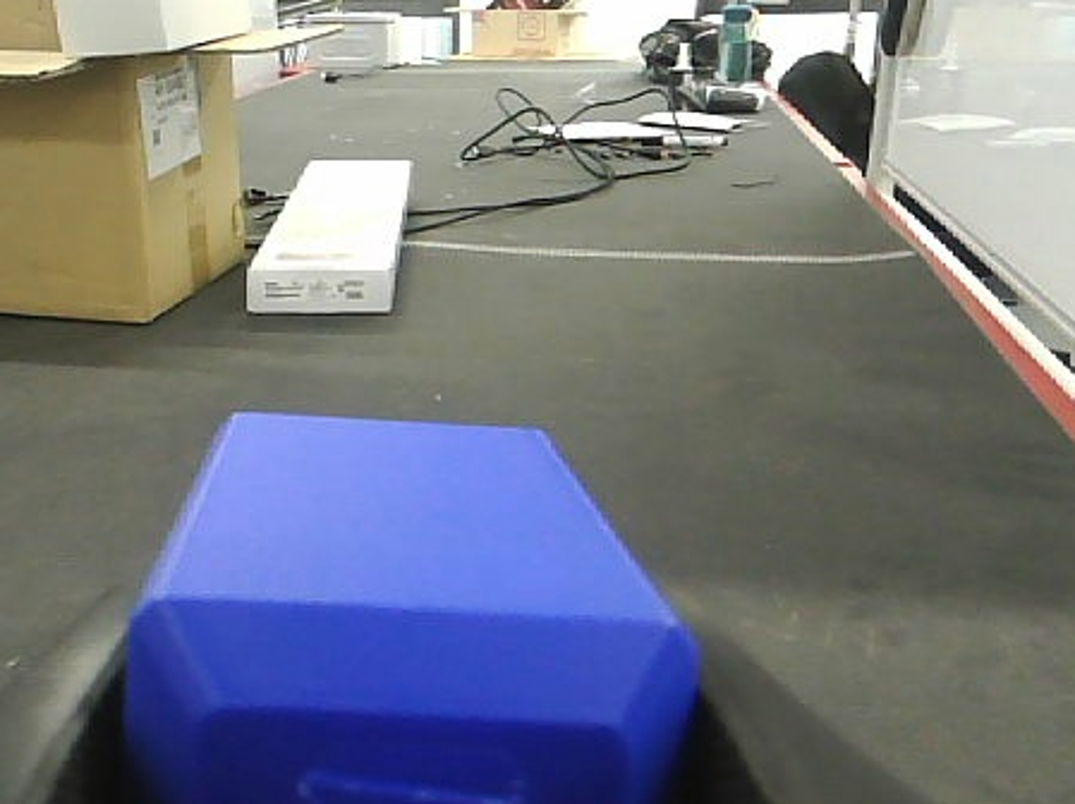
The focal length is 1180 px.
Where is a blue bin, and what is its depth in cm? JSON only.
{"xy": [398, 630], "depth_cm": 9.1}
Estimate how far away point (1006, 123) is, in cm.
118.5
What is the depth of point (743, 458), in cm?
81.2
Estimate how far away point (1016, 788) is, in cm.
49.5
